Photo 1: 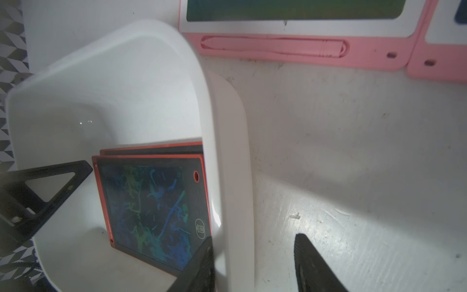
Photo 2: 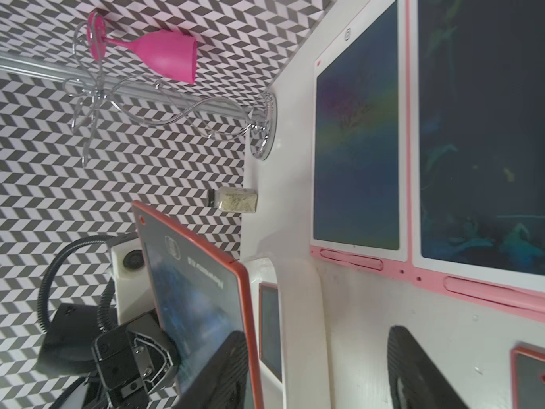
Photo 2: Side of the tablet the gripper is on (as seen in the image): left
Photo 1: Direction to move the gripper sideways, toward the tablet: left.
